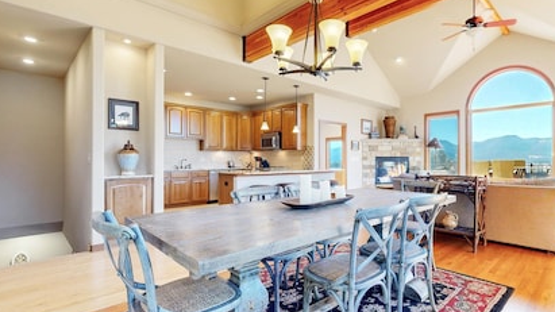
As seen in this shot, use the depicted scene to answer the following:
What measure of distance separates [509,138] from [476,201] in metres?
4.08

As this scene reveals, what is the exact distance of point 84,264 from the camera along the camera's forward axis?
363cm

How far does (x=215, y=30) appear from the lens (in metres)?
4.76

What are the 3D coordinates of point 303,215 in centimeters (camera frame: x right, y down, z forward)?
(20, 40, 201)

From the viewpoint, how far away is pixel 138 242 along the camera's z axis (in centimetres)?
135

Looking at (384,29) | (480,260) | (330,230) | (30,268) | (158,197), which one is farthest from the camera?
(384,29)

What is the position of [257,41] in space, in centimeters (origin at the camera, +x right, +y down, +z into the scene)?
(-23, -173, 473)

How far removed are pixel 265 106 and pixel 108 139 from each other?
4.42 m

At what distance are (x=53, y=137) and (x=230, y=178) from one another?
11.1 feet

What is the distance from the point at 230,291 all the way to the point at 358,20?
406 centimetres

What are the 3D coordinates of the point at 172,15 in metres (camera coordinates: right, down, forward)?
(-1.32, -1.87, 4.44)

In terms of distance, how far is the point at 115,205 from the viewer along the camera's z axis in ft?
13.7

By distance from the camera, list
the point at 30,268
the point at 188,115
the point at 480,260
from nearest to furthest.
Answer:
the point at 480,260, the point at 30,268, the point at 188,115

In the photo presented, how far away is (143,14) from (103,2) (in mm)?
408

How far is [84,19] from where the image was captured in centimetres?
389

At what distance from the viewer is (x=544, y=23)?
4.47 m

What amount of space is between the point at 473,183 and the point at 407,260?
2.12 meters

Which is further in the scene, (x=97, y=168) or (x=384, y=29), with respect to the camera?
(x=384, y=29)

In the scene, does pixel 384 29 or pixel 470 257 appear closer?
pixel 470 257

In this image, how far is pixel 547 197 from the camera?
2928 mm

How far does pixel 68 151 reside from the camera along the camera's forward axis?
227 inches

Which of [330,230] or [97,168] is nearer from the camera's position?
[330,230]

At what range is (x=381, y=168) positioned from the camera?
7.59 meters
